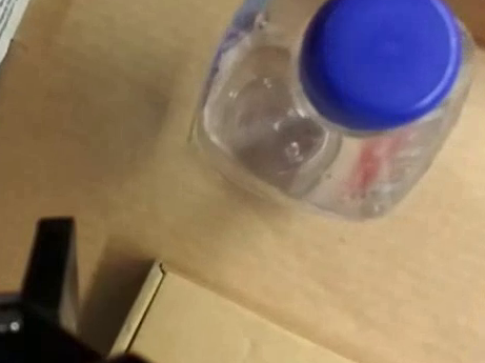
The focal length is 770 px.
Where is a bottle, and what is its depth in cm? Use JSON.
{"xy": [340, 72], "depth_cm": 14.9}
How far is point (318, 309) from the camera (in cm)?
32.6
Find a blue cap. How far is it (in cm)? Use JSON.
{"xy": [382, 43], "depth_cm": 14.8}
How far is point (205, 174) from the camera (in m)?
0.330
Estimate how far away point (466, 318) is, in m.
0.323
